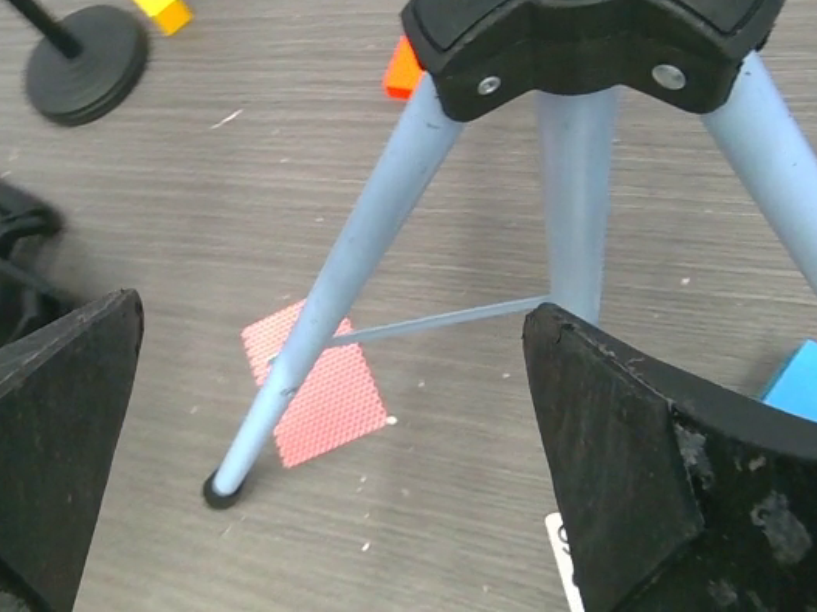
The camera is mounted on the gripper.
Question: Should the hand be moved left or right to match up with the leg located at (755, 132)?
Answer: right

Question: Guess how far the leg located at (755, 132) is from the lens. Round it.
Answer: ~5 inches

